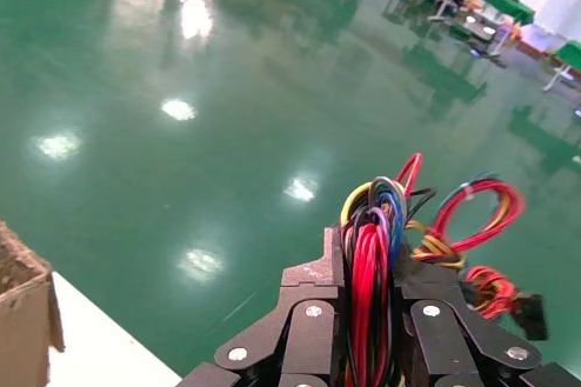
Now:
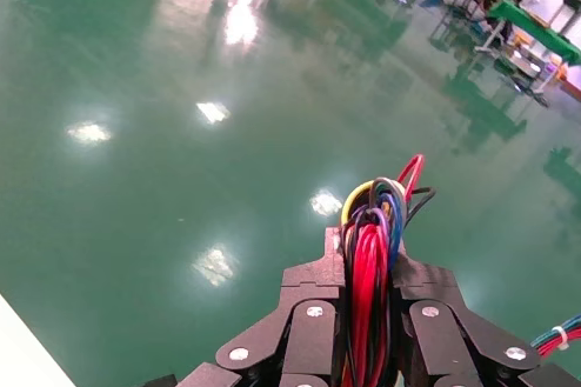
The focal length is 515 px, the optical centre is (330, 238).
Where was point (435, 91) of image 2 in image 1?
[395, 64]
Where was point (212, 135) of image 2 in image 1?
[183, 128]
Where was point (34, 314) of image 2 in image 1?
hidden
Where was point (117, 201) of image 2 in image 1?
[102, 196]
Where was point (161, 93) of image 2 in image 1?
[130, 91]
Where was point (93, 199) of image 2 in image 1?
[79, 196]
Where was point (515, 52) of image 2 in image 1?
[468, 17]
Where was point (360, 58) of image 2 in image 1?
[318, 39]
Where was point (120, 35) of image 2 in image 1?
[81, 40]
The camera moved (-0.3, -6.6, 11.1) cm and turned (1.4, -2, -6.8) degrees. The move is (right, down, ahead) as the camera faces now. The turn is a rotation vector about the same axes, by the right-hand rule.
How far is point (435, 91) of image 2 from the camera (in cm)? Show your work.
In image 1: (395, 64)
Lens distortion: small
With the camera's turn undone = (395, 64) rotated by (-1.4, 2, 6.8) degrees = (432, 87)
Parallax in y = 87 - 91 = -4 px, too small to triangulate
Depth by eye ≈ 356.3 cm
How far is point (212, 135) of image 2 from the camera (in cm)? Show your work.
In image 1: (183, 128)
Lens distortion: small
With the camera's turn undone = (183, 128) rotated by (-1.4, 2, 6.8) degrees = (216, 127)
Parallax in y = 127 - 135 = -8 px, too small to triangulate
Depth by eye ≈ 210.8 cm
